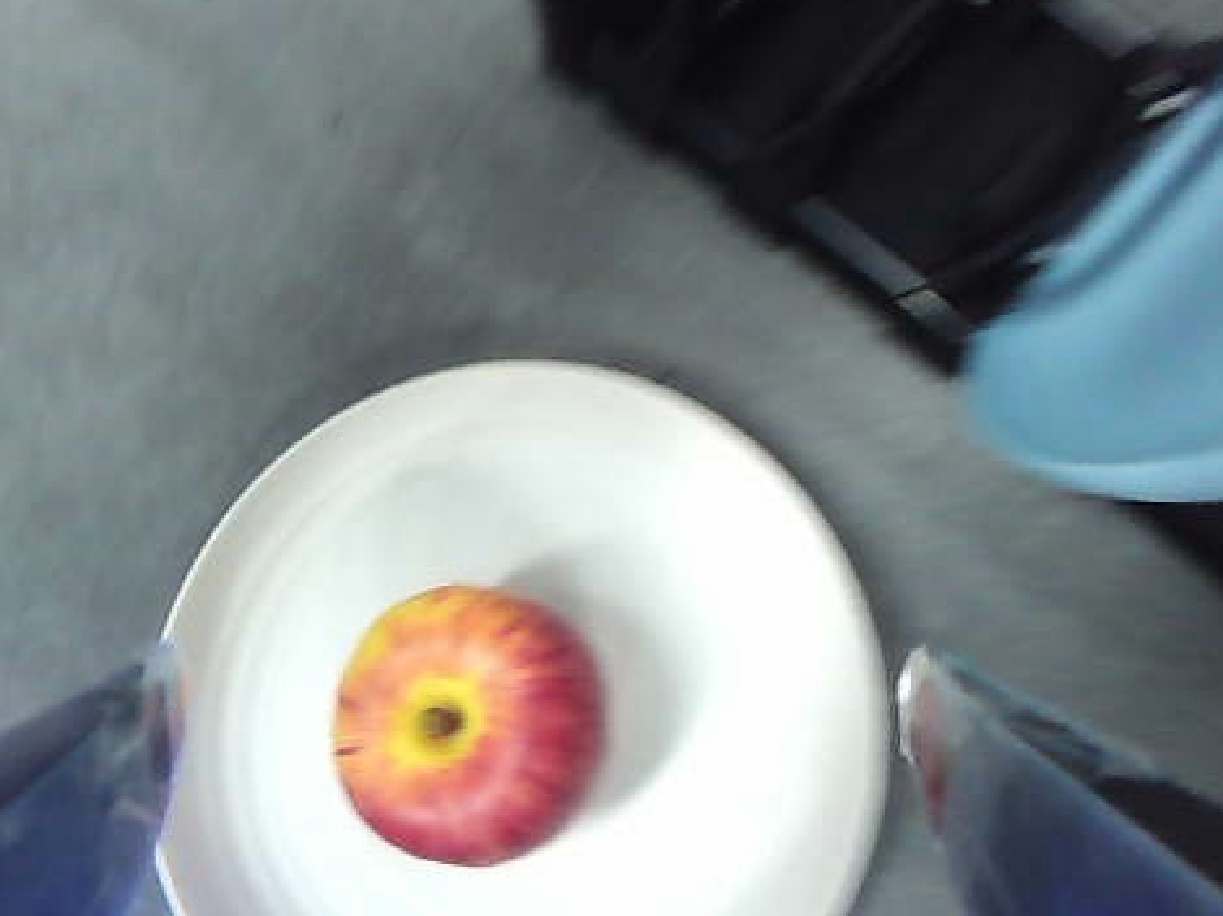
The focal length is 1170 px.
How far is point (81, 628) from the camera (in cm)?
36.2
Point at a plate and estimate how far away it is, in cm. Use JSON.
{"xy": [578, 487], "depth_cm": 35.2}
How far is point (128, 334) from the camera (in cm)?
38.6
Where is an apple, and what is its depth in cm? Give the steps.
Location: (469, 693)
Edge pixels: (468, 586), (468, 862)
Apparent size = 862 - 586 = 276 px
Real size ≈ 6.5 cm
Distance = focal length · real size / apparent size = 1170 · 6.5 / 276 = 27.6 cm
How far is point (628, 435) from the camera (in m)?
0.339
